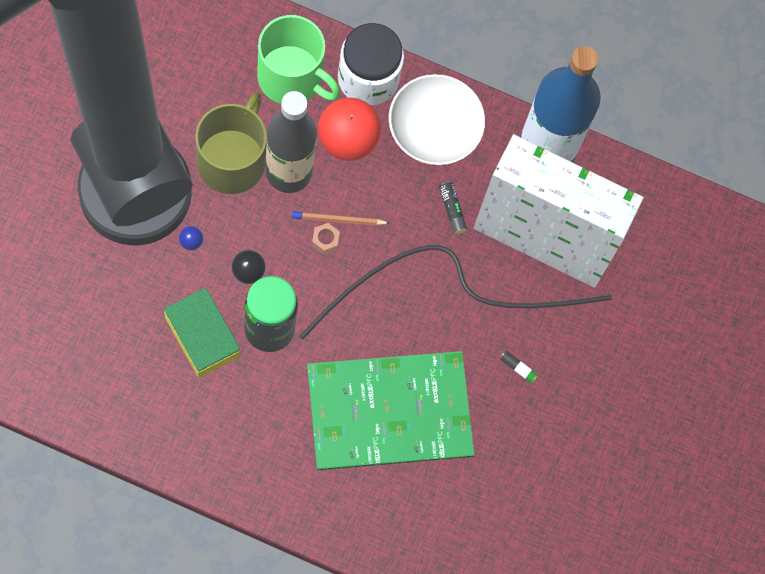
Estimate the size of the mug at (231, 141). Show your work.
Real span ≈ 11.5 cm
Edge pixels: (231, 104), (231, 193)
Span in the image = 193 − 104 = 89 px
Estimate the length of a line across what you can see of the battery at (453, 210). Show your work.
Real span ≈ 6.7 cm
Edge pixels: (445, 183), (460, 232)
Span in the image = √((460 − 445)² + (232 − 183)²) = 51 px
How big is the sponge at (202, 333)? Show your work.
Real span ≈ 9.6 cm
Edge pixels: (183, 298), (221, 366)
Span in the image = √((221 − 183)² + (366 − 298)²) = 78 px
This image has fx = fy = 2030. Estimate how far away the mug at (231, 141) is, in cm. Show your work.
Depth = focal length × real span / span in the image = 2030 × 11.5 / 89 = 262.3 cm
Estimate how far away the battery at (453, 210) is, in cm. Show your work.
Depth = focal length × real span / span in the image = 2030 × 6.7 / 51 = 266.7 cm
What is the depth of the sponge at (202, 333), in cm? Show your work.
Depth = focal length × real span / span in the image = 2030 × 9.6 / 78 = 249.8 cm
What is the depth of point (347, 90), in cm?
260.3
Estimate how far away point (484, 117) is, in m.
2.598
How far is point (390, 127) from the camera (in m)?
2.585
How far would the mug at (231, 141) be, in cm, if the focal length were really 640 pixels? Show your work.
Depth = focal length × real span / span in the image = 640 × 11.5 / 89 = 82.7 cm
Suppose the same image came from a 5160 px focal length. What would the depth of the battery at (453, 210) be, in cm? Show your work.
Depth = focal length × real span / span in the image = 5160 × 6.7 / 51 = 677.9 cm
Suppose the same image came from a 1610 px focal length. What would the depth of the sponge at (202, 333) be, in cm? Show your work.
Depth = focal length × real span / span in the image = 1610 × 9.6 / 78 = 198.2 cm
